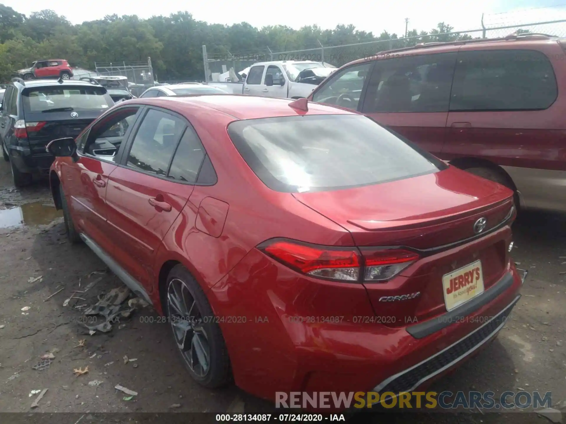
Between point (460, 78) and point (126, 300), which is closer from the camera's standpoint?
point (126, 300)

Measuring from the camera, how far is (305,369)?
182cm

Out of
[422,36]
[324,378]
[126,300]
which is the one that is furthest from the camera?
[422,36]

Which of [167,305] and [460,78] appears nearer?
[167,305]

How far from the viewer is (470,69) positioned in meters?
4.45

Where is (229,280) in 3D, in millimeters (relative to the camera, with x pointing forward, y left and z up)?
(2057, 253, -327)

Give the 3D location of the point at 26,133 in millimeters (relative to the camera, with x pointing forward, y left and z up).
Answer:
(6699, 3959, 1219)

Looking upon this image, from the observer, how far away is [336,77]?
595cm

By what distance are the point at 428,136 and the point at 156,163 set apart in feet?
9.97

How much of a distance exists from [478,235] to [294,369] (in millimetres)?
1050

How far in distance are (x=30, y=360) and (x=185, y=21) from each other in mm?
83687

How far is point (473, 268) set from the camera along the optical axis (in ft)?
6.83

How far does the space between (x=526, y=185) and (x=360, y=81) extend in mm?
2429

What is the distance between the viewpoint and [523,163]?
3.98m

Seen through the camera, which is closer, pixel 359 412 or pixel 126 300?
pixel 359 412

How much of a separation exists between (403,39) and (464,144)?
29.3 feet

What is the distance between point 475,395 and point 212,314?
1.55 metres

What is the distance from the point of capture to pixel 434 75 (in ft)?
15.5

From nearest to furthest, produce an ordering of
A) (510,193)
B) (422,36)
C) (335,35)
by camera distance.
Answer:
(510,193)
(422,36)
(335,35)

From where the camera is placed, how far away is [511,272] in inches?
95.9

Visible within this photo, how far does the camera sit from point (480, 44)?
14.5 ft

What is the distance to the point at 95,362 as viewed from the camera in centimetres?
287

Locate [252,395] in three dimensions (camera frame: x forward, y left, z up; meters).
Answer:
(2.33, 0.16, -0.99)
